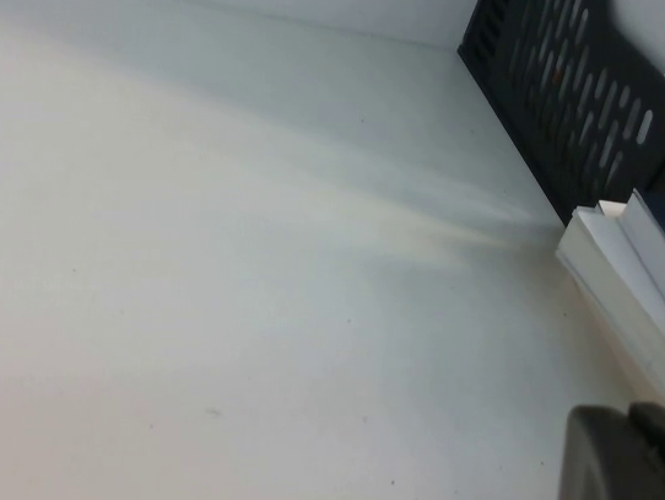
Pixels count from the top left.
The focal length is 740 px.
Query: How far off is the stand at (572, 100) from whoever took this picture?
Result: Roughly 18.0 inches.
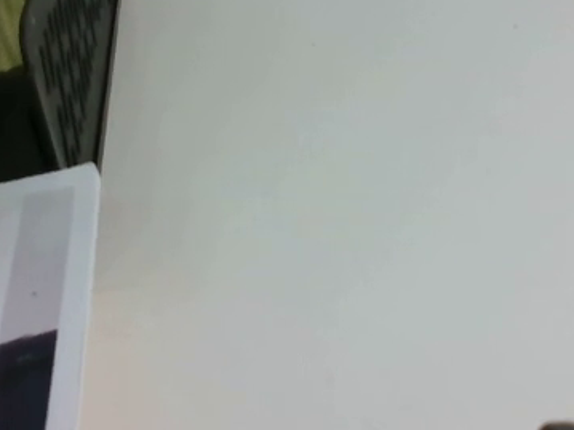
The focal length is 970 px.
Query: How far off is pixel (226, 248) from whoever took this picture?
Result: Roughly 14.7 inches.
